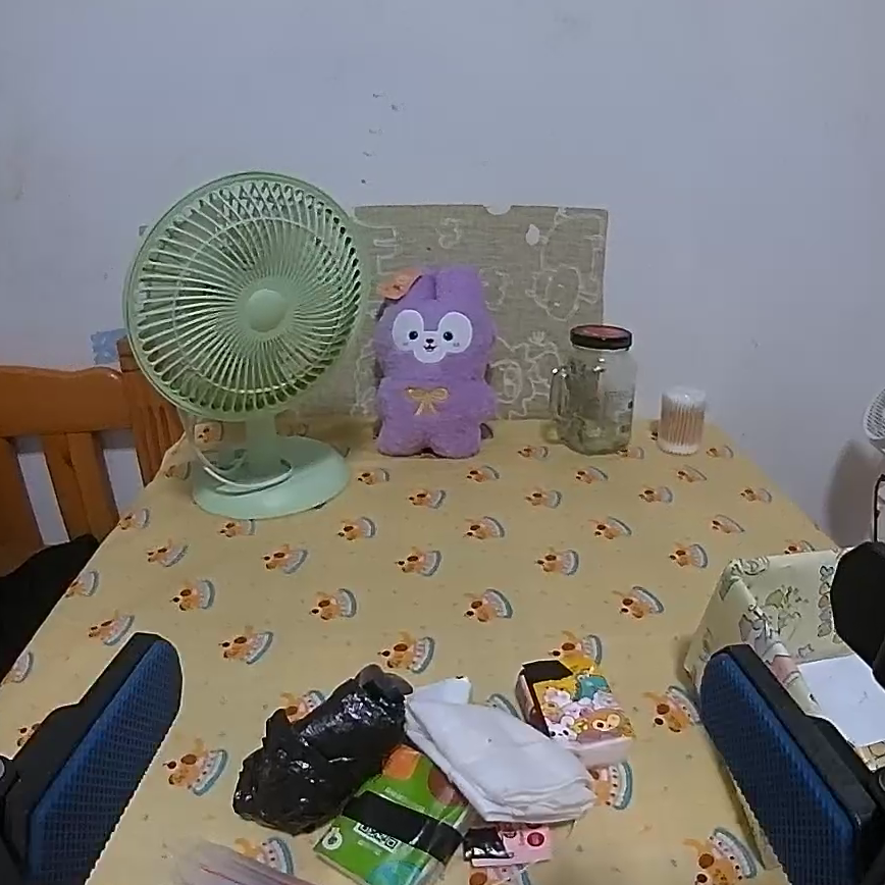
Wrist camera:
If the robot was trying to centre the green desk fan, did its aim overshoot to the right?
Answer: Yes.
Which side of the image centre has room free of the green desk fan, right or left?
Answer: Right.
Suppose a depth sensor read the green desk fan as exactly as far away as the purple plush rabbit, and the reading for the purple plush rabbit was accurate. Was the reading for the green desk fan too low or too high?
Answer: Too high.
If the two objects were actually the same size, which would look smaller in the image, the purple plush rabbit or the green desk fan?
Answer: The purple plush rabbit.
